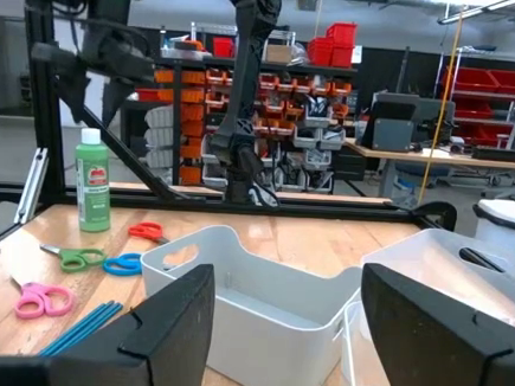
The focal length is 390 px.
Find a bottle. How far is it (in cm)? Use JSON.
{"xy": [91, 153], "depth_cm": 58.7}
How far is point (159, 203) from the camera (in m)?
0.741
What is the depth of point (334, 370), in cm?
35.1
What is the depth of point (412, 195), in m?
3.532
